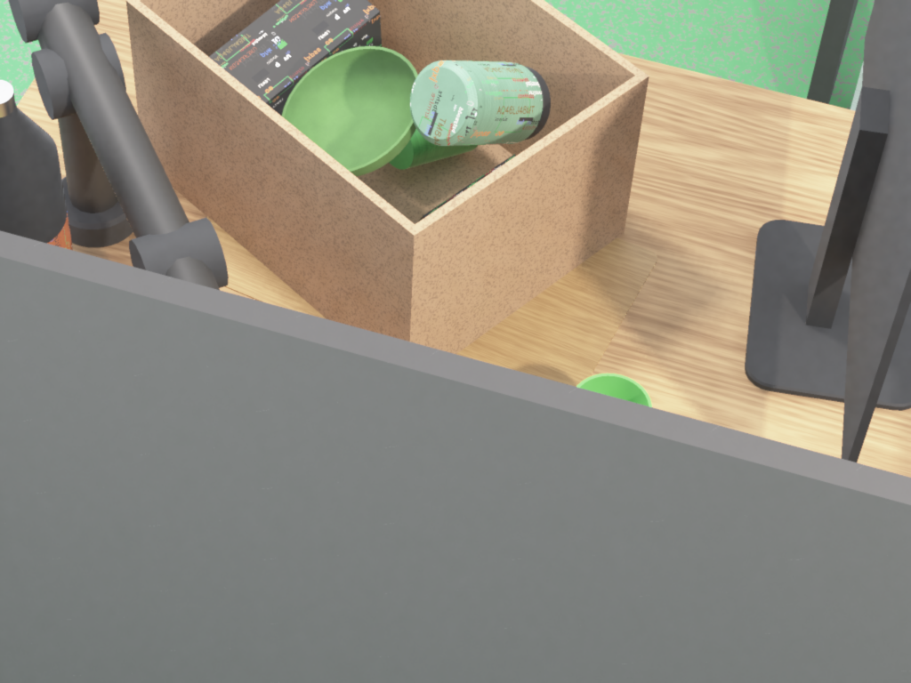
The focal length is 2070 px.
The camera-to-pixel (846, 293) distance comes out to 6.7 feet.
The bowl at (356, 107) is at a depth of 6.5 feet.
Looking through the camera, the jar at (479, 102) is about 6.1 feet away.
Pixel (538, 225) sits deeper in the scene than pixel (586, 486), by 2.1 feet.
